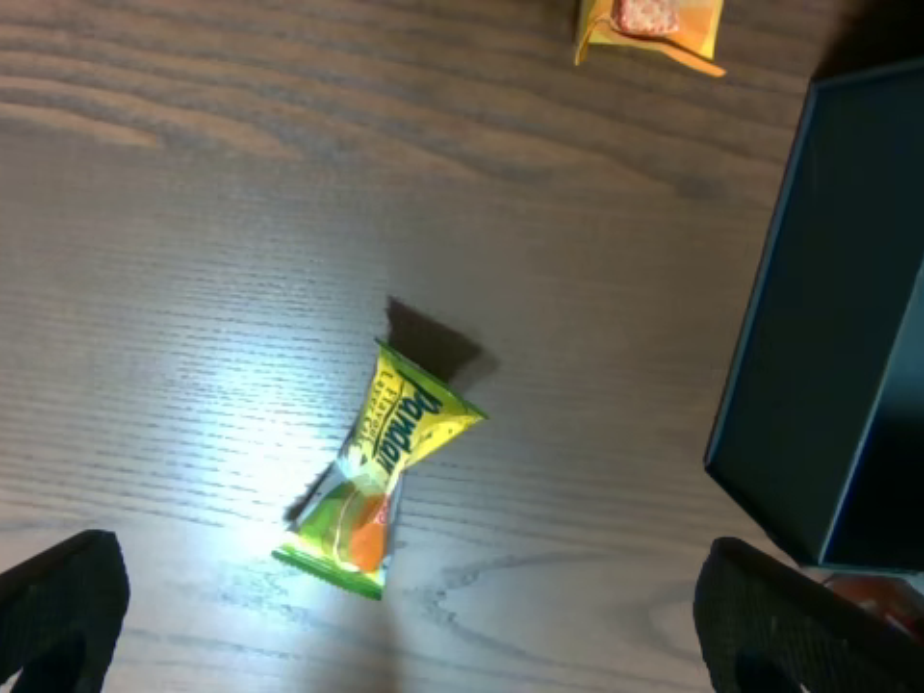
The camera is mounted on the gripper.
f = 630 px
If the robot exchanged the positions of the orange-yellow packet seen at (686, 45) and the green packet seen at (412, 416), would the orange-yellow packet seen at (686, 45) appear on the right or left of the green packet seen at (412, 416)?
Left.
Would the test x < width / 2 evaluate to true for the orange-yellow packet seen at (686, 45)?
No.
